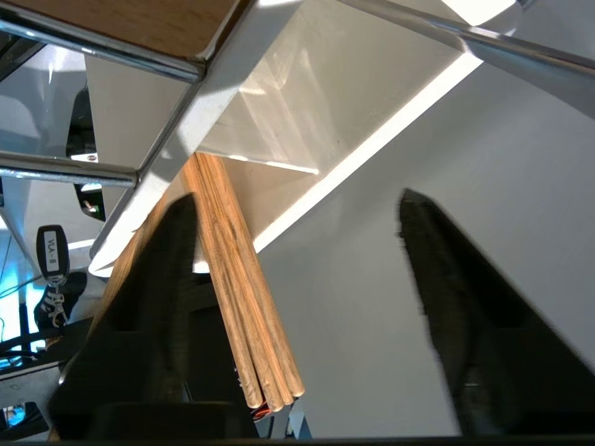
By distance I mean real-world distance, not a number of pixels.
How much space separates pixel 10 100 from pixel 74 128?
0.091m

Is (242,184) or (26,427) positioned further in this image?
(26,427)

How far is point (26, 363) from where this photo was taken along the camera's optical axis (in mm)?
334

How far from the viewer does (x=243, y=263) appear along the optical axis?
0.628ft

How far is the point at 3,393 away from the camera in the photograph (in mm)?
329

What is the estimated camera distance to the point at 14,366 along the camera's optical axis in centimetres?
33.0

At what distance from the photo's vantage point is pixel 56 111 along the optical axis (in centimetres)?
48.2

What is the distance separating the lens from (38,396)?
34.8 cm

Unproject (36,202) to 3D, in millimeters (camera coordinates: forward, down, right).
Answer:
(600, -33, -412)

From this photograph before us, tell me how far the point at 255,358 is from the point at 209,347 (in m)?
0.202

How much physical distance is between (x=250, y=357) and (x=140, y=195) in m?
0.097

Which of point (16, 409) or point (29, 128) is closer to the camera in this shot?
point (16, 409)

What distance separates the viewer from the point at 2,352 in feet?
1.123

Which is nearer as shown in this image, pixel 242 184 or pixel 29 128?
pixel 242 184

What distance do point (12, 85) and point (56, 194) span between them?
0.214 metres

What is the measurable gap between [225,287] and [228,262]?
0.012m

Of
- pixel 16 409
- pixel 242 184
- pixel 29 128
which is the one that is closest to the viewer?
pixel 242 184

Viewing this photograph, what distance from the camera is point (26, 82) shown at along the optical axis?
43.8 cm

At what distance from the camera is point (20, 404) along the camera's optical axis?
0.343 metres

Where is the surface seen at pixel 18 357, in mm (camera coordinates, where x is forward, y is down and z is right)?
(338, 121, -251)

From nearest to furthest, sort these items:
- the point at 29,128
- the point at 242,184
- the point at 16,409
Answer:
1. the point at 242,184
2. the point at 16,409
3. the point at 29,128

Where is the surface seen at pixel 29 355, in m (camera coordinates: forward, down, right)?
(0.341, 0.120, -0.243)

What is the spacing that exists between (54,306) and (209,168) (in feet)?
1.049
